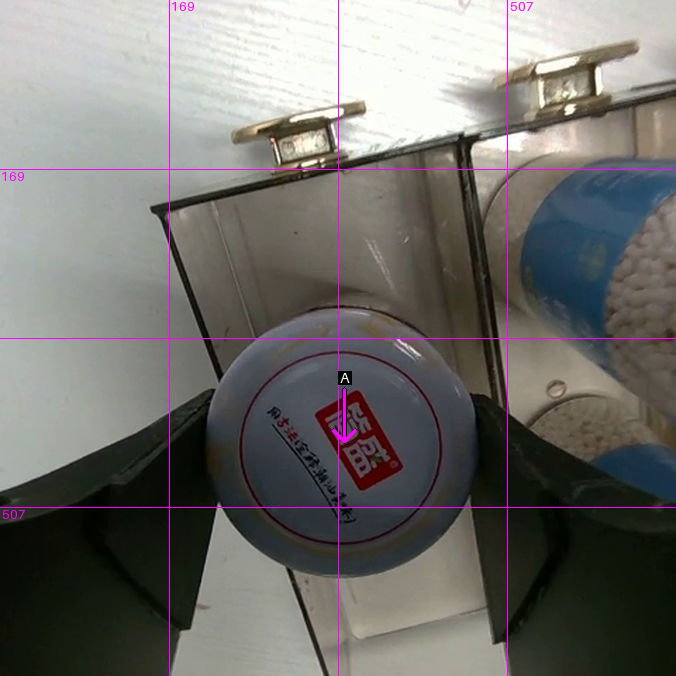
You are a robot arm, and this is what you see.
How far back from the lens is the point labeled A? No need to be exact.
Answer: Around 12 cm
